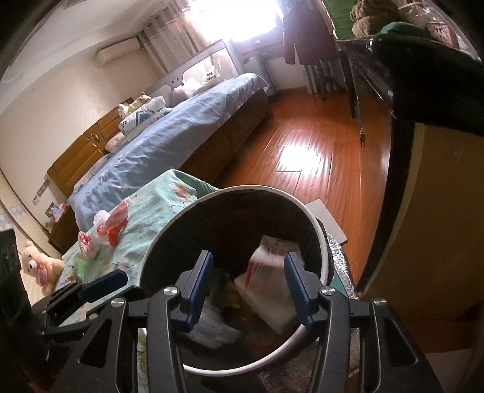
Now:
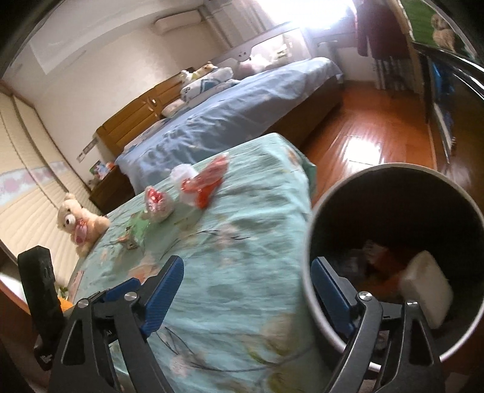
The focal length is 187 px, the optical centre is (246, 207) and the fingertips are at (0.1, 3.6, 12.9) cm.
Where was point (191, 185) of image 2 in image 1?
[103, 229]
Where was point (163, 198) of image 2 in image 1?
[90, 240]
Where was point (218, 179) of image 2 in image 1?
[122, 221]
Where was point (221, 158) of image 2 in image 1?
[122, 203]
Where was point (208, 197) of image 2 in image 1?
[117, 236]
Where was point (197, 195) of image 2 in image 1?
[108, 236]
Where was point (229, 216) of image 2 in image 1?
[126, 250]
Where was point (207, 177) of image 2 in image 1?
[113, 221]
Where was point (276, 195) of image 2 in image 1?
[152, 230]
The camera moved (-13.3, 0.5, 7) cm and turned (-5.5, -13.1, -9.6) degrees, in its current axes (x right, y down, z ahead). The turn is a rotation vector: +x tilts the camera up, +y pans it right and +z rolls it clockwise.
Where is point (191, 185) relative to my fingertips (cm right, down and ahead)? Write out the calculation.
Same point in image 1: (103, 229)
Lens distortion: too large to triangulate
Depth ~ 29.3 cm
Right of the camera ~ -8.8 cm
Down from the camera ~ -3.6 cm
From the fingertips = (right, down, depth) - fingertips = (-8.8, -3.6, 29.3) - (0.1, 3.6, 12.9) = (-8.9, -7.2, 16.4) cm
Would the fingertips close on that exact spot? no
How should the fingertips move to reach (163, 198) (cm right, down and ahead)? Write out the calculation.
Same point in image 1: (90, 240)
Lens distortion: too large to triangulate
Depth ~ 33.6 cm
Right of the camera ~ -16.0 cm
Down from the camera ~ -1.8 cm
From the fingertips = (right, down, depth) - fingertips = (-16.0, -1.8, 33.6) - (0.1, 3.6, 12.9) = (-16.1, -5.4, 20.7) cm
Would the fingertips close on that exact spot? no
